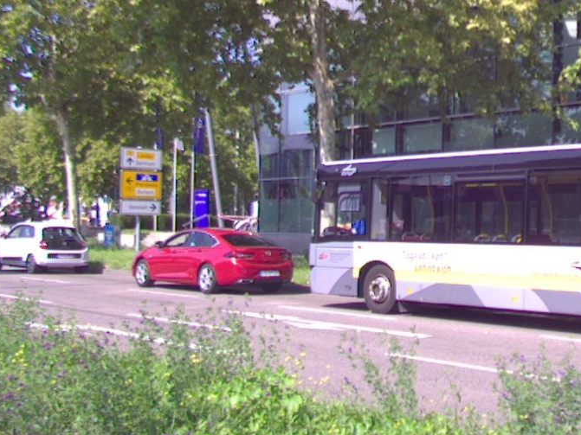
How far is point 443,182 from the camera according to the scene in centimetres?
1608

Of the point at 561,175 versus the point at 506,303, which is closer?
the point at 506,303

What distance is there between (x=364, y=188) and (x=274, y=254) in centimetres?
428

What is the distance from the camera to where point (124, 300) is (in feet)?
60.3

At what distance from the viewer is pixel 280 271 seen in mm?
19257

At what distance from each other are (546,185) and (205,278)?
27.5 ft

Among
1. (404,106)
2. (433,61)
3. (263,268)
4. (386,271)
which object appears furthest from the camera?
(404,106)

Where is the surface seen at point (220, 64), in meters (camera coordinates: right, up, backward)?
(-2.12, 4.76, -28.70)

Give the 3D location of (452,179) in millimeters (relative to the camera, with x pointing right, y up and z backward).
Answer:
(3000, 682, -15847)

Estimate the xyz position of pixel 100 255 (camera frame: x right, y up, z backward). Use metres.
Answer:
(-6.71, -1.34, -33.87)

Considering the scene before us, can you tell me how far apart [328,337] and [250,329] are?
5.09 feet

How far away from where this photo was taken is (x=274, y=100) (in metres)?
27.4

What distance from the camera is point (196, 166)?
6989cm

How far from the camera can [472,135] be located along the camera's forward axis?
139 ft

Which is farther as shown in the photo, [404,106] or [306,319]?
[404,106]

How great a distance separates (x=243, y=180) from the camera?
260 feet

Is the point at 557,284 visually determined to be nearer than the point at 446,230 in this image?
Yes

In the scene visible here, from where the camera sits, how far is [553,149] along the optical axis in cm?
1200

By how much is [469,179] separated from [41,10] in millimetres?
23532

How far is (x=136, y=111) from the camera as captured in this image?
34544 millimetres

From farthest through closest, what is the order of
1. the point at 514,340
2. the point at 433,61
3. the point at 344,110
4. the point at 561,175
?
the point at 344,110, the point at 433,61, the point at 561,175, the point at 514,340

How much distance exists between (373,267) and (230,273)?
454 centimetres

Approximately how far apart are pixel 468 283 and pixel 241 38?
15.6m
